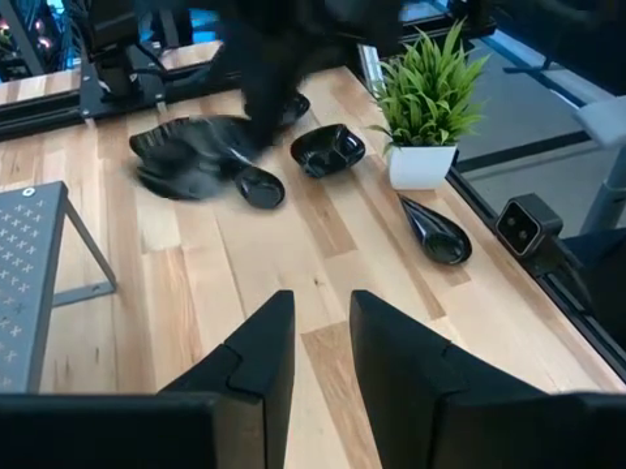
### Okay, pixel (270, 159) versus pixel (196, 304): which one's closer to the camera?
pixel (196, 304)

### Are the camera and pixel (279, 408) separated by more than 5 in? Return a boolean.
false

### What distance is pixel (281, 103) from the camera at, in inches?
~10.9 in

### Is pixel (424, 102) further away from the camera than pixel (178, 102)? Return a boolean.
false

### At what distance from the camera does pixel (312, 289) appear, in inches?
~16.1 in

